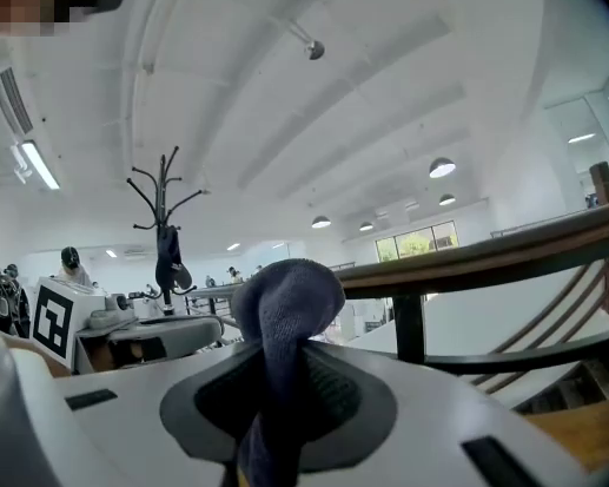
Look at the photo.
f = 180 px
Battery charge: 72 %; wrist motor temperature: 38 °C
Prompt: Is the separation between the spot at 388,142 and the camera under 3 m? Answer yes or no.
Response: no

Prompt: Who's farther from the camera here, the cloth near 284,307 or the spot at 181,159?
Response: spot at 181,159

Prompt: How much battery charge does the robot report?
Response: 72 %

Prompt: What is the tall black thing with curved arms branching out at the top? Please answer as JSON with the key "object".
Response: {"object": "coat stand"}

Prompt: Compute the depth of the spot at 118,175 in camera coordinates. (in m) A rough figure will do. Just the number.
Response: 2.8

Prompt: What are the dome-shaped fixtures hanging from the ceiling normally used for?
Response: They are normally used to light up the room.

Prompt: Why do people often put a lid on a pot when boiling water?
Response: A lid traps heat, so the water boils faster and uses less energy.

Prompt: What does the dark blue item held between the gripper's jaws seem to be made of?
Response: Soft fabric

